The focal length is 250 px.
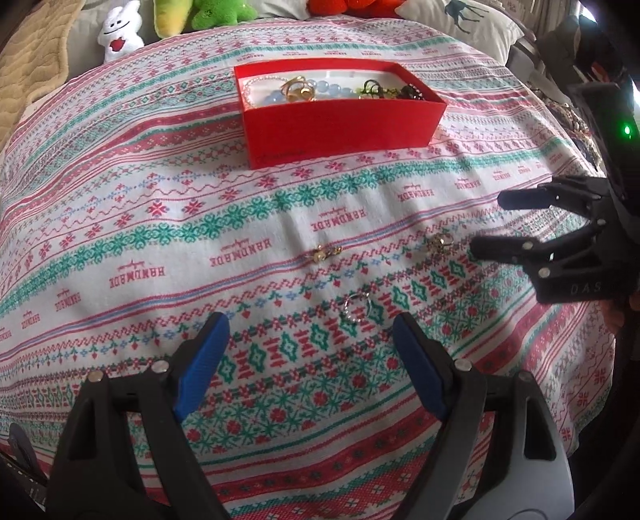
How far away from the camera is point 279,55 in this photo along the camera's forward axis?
0.282 metres

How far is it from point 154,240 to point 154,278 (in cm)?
2.5

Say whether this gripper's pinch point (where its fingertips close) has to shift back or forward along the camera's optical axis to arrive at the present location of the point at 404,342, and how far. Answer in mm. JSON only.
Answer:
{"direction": "back", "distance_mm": 34}

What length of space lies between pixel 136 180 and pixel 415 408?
0.246 meters

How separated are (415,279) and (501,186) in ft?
0.572

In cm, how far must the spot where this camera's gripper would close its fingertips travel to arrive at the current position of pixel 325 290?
2.0

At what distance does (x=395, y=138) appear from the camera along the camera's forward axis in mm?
197

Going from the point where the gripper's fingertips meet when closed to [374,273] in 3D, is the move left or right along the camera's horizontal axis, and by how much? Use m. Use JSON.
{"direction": "right", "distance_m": 0.040}

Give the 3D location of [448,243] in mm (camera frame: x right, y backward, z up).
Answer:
(102, -160, 7)

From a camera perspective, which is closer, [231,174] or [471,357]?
[471,357]

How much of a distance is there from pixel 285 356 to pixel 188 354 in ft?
0.176

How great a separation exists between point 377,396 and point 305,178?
0.152 meters

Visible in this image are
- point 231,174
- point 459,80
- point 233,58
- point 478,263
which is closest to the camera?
point 478,263

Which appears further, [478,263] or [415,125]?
[415,125]

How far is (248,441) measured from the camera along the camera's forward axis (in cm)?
8.8

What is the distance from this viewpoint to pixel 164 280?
0.423ft

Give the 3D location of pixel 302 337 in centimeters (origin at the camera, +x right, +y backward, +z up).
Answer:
(-0.4, -12.5, -4.4)

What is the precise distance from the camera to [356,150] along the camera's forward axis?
200mm

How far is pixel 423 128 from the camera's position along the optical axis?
0.191 meters

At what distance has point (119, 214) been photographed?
0.459ft

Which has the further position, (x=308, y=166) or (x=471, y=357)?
(x=308, y=166)

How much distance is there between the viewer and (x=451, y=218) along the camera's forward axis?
17.1cm

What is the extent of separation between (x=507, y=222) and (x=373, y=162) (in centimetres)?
14.9

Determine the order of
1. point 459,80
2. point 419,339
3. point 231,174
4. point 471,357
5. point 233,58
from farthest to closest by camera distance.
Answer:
point 459,80 → point 233,58 → point 231,174 → point 471,357 → point 419,339

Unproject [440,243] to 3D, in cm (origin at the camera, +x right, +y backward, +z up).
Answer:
(9.4, -16.1, 0.7)

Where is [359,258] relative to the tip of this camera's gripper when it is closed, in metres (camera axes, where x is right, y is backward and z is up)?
(0.031, -0.022, 0.031)

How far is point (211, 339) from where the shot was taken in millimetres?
91
